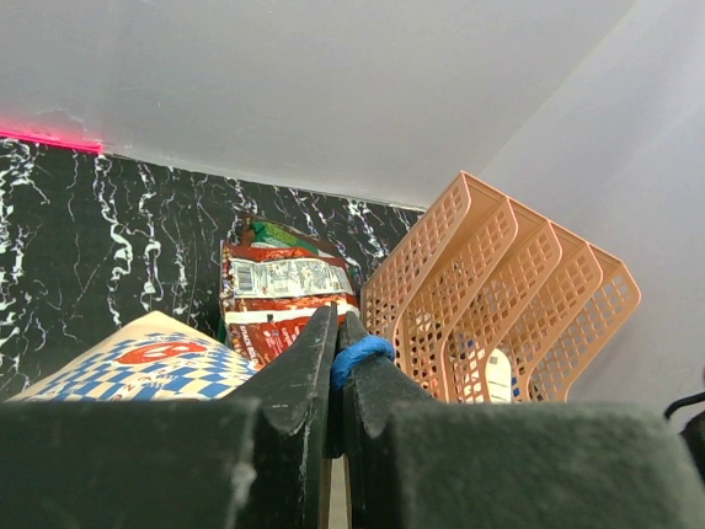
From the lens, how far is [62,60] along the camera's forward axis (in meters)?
0.623

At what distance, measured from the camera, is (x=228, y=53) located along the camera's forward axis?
702mm

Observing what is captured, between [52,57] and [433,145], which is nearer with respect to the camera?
[52,57]

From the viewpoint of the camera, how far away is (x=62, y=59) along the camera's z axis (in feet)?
2.039

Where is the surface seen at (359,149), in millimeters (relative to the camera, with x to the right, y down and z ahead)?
(14, -227, 948)

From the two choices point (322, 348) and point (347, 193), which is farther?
point (347, 193)

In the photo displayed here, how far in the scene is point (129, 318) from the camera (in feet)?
1.869

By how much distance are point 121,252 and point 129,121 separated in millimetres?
229

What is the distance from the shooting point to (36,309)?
1.697ft

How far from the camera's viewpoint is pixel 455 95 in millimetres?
926

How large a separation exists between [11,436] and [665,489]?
0.042 meters

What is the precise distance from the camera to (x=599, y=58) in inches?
36.54

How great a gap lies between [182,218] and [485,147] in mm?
685

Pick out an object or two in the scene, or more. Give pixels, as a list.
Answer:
- blue string handle (362, 352)

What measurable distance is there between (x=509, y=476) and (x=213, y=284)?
67.0 cm

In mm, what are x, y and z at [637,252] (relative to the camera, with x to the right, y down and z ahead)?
(499, -21, 845)

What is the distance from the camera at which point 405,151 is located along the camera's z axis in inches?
39.44

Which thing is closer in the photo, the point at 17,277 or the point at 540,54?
the point at 17,277
